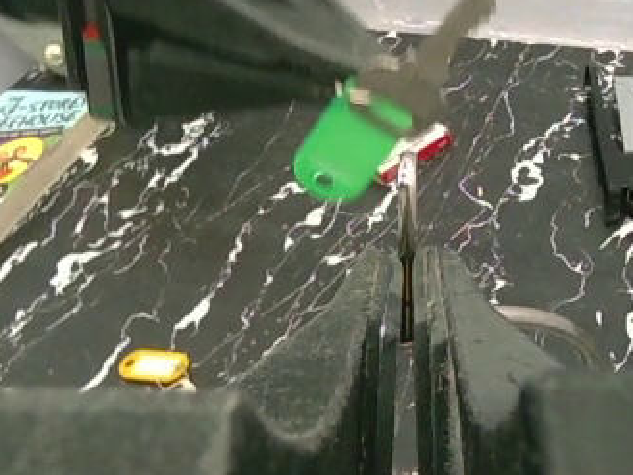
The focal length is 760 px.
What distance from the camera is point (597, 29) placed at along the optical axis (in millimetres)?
635

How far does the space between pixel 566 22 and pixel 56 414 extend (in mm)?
686

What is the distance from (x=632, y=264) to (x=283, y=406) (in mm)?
441

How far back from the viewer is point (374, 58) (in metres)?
0.201

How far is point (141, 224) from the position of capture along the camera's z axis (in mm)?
618

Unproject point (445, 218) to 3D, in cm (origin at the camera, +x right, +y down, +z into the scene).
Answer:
(9.3, -1.4, 53.8)

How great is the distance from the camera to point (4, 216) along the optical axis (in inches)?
25.48

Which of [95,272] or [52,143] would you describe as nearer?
[95,272]

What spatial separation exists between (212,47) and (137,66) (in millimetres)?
24

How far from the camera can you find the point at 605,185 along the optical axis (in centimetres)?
49.5

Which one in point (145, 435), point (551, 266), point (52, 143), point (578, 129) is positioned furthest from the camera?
point (52, 143)

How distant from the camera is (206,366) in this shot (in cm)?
50.2

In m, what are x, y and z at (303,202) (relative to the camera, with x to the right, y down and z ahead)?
(-0.009, -0.027, 0.587)

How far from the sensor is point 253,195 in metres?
0.609

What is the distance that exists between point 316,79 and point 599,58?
0.495 m

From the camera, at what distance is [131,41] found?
0.223 meters

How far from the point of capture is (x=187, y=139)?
0.685 meters

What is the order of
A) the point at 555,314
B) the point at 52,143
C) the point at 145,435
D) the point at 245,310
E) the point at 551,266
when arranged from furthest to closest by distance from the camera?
the point at 52,143 > the point at 245,310 > the point at 551,266 > the point at 555,314 > the point at 145,435

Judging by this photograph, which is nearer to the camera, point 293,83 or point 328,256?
point 293,83

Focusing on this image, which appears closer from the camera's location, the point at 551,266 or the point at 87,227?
the point at 551,266

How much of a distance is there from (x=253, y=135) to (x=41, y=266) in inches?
7.66

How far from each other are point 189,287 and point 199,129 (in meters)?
0.189

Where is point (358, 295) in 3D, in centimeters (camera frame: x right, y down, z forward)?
(0.7, 0.9, 11.5)
